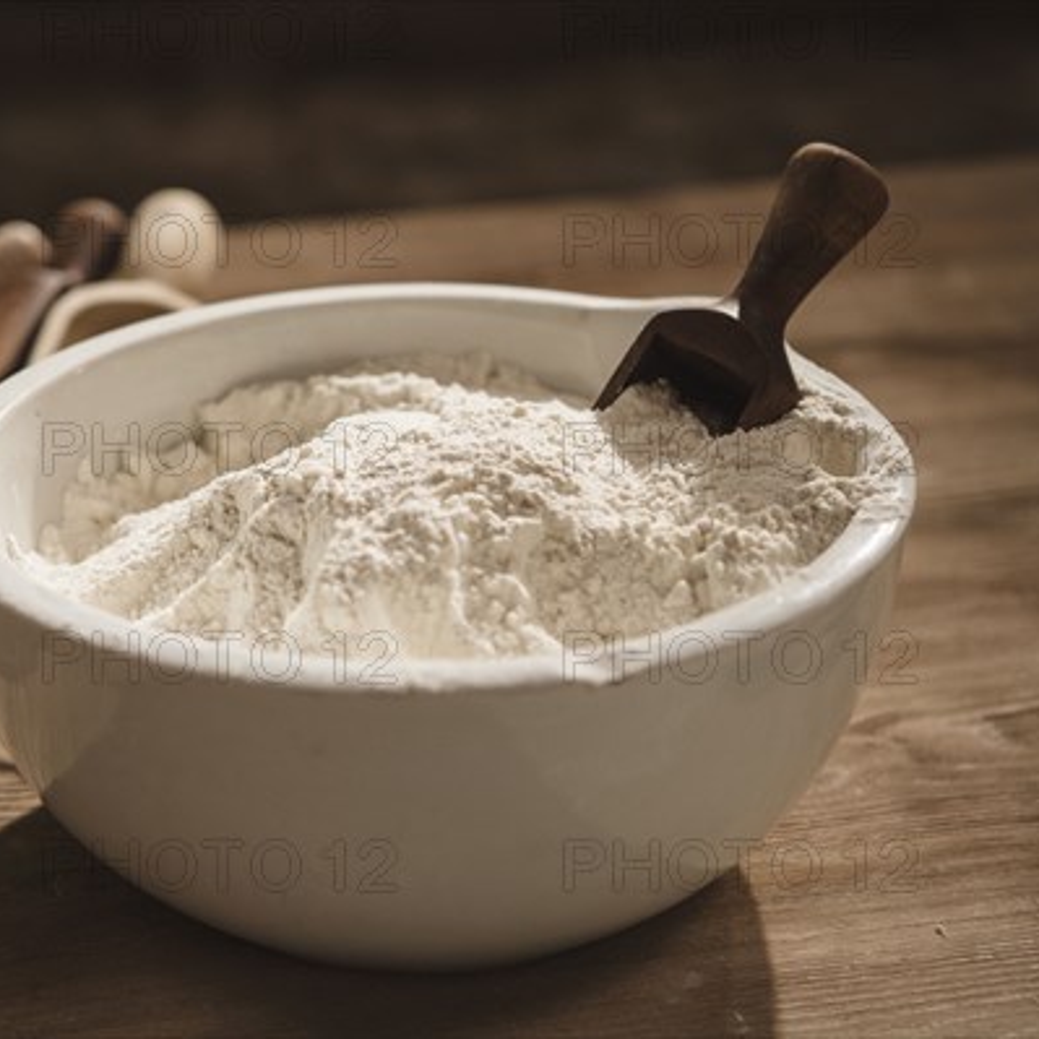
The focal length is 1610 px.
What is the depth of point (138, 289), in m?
0.99
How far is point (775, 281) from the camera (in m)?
0.58
